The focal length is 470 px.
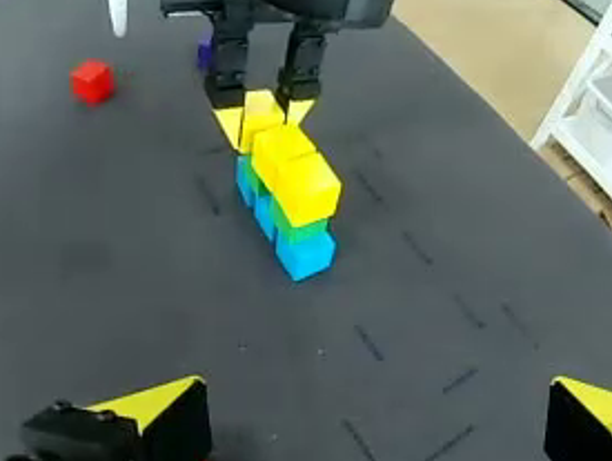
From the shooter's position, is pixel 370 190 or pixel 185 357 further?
pixel 370 190

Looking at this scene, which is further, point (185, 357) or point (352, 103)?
point (352, 103)

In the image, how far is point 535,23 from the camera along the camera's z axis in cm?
244.9

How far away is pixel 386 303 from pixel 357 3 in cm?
22.2

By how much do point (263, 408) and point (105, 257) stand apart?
0.161 metres

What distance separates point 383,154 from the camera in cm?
43.7

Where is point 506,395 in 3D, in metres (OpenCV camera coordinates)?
(0.141, 0.122, 0.305)

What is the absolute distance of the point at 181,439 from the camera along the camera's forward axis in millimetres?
97

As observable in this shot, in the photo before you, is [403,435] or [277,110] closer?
[403,435]

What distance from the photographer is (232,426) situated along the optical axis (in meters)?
0.275

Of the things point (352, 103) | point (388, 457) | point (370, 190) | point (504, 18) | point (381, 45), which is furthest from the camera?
point (504, 18)

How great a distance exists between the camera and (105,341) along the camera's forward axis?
0.969ft

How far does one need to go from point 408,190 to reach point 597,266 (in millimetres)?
200

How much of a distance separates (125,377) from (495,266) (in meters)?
0.301

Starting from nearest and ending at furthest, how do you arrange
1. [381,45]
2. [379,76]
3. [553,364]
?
[553,364] → [379,76] → [381,45]

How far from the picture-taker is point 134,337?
0.986 ft

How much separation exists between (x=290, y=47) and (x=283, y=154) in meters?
0.070

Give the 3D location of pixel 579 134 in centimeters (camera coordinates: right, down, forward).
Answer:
(98.5, -35.3, 147.8)

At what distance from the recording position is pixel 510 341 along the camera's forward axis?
0.332 m

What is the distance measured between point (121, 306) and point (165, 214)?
8.5 centimetres

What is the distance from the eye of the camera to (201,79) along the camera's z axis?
471mm

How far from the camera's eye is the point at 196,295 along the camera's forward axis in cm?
32.7

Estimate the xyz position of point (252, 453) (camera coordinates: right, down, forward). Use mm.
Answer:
(-37, 136, 266)
